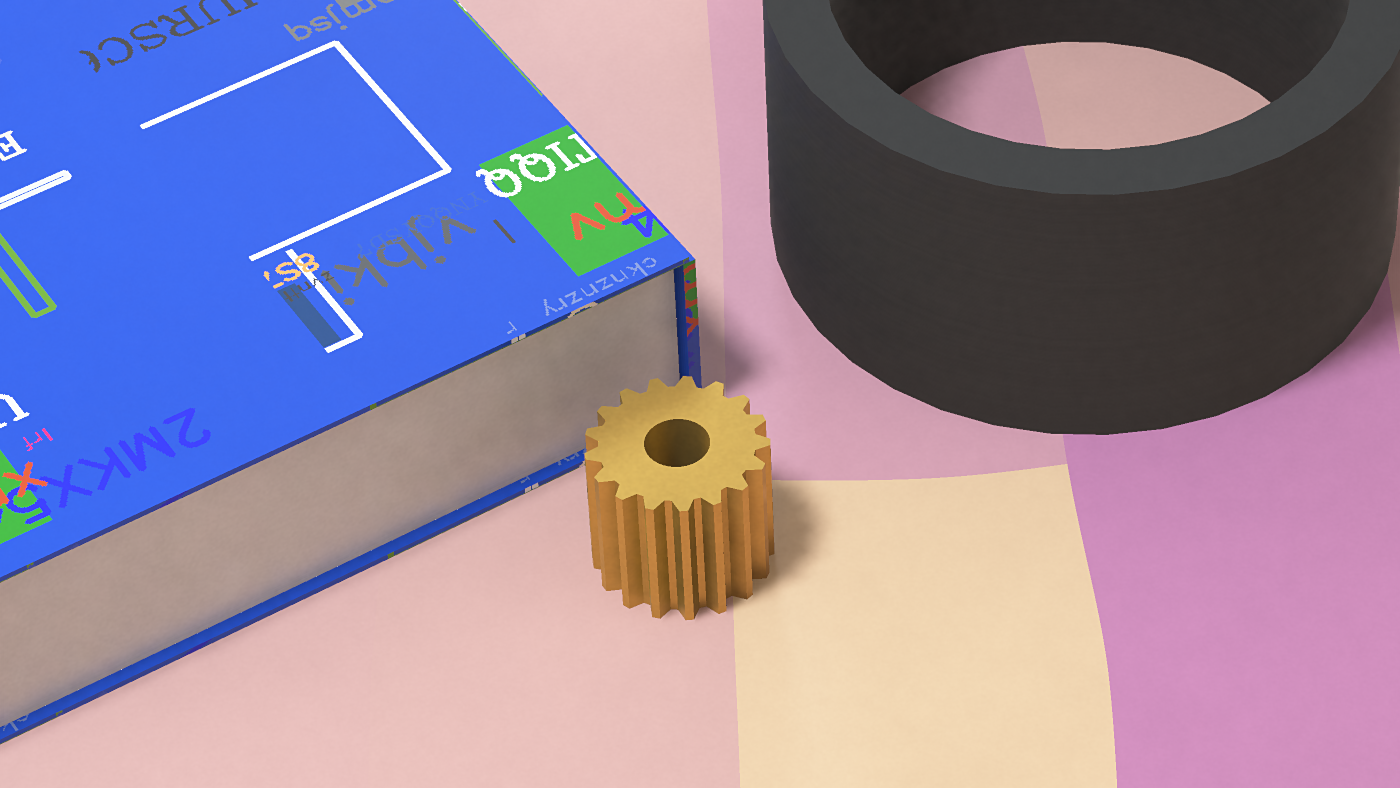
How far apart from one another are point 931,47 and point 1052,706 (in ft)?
0.427

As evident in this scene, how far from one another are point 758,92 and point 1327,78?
0.354ft

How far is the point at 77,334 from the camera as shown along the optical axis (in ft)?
2.305

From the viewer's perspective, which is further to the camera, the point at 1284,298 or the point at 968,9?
the point at 968,9

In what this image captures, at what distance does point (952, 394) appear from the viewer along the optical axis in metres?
0.727

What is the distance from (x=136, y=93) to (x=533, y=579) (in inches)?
3.78

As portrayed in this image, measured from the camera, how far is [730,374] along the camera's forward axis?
0.737 meters

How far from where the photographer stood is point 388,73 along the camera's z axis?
2.422 ft

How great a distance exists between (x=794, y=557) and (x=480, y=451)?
4.7 centimetres

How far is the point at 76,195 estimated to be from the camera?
72.2 centimetres

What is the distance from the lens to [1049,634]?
0.699m

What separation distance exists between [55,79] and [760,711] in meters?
0.146

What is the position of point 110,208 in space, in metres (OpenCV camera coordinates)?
(-0.085, -0.027, 0.720)

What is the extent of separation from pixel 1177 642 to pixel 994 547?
0.031 meters

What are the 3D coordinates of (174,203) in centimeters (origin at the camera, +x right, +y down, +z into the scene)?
(-7.6, -2.7, 72.0)

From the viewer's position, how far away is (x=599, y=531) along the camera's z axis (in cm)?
70.0

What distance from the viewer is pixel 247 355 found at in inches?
27.49

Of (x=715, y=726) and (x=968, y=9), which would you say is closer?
(x=715, y=726)

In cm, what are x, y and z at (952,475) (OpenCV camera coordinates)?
(3.6, 1.2, 72.1)

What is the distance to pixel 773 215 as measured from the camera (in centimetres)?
75.0
